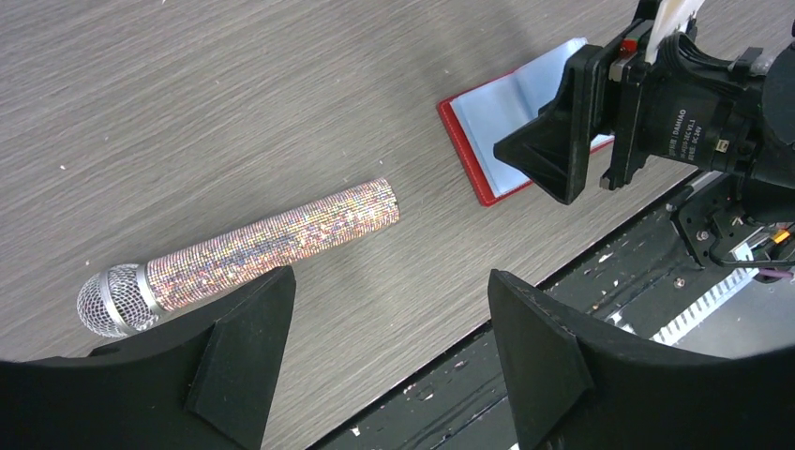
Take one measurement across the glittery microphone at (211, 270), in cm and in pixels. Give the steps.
Physical size ≈ 22.5 cm
Edges: (79, 314), (397, 209)
Size in the image = √((397 - 79)² + (314 - 209)²) = 335 px
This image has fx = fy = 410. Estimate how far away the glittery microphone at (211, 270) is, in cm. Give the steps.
Depth = focal length × physical size / size in the image = 410 × 22.5 / 335 = 27.5 cm
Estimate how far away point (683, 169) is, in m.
0.43
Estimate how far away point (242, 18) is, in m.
0.33
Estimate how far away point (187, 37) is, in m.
0.32
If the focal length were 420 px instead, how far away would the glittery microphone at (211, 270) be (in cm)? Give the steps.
Depth = focal length × physical size / size in the image = 420 × 22.5 / 335 = 28.2 cm
